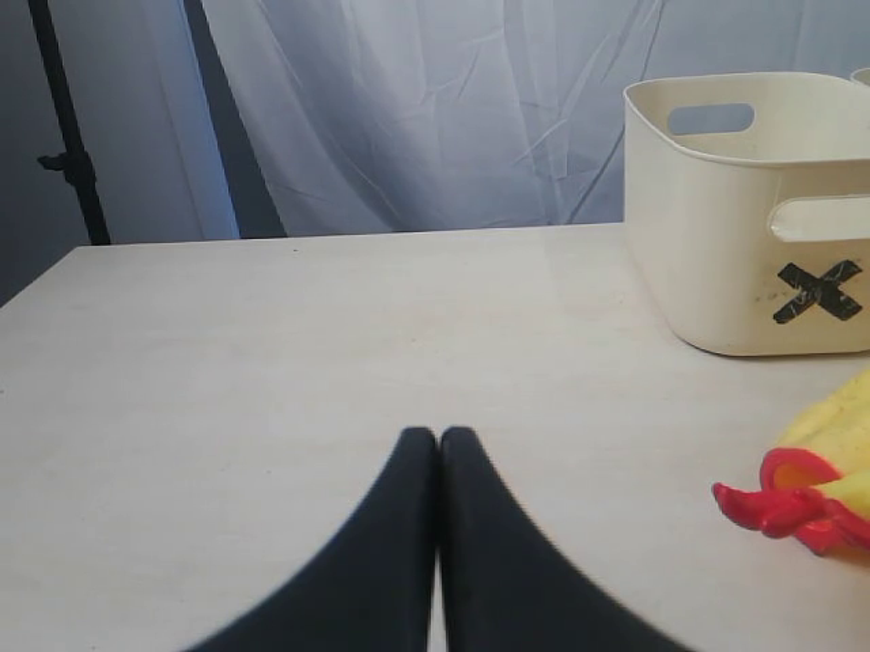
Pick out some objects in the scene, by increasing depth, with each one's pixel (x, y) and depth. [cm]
yellow and red toy: [816, 478]; 31.6 cm
beige plastic bin: [755, 241]; 41.1 cm
black metal stand: [76, 165]; 76.5 cm
white plastic sheet: [359, 116]; 85.4 cm

